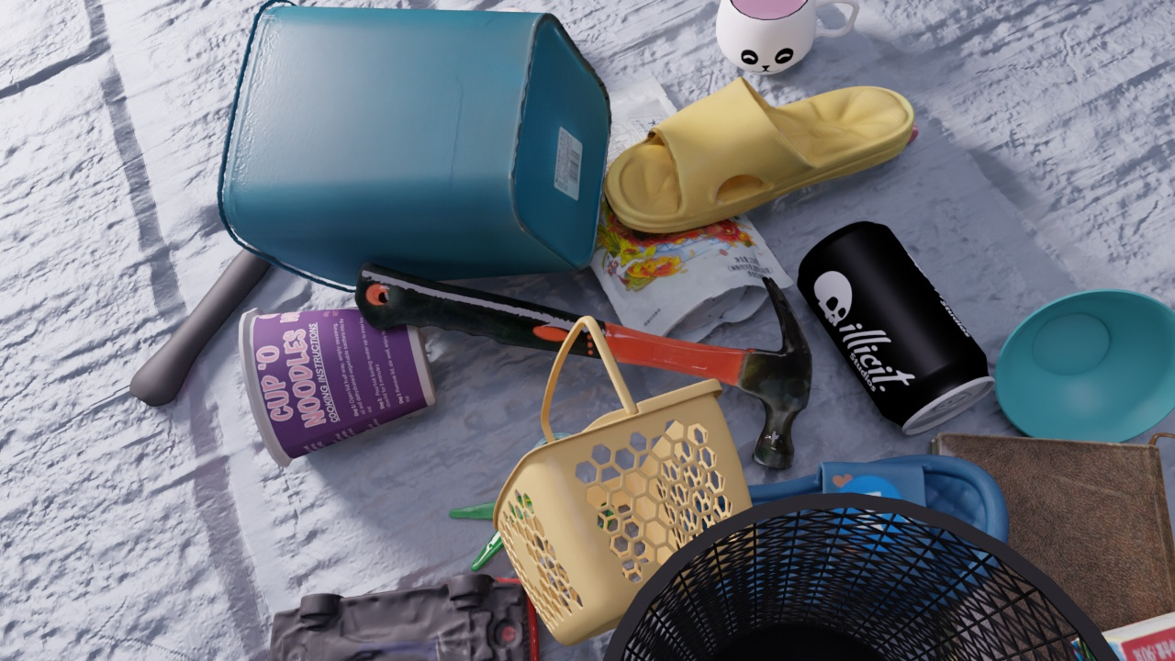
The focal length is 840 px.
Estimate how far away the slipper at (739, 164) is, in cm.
66.9
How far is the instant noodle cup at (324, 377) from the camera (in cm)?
65.5
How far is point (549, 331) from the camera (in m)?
0.590
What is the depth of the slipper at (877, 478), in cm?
55.3
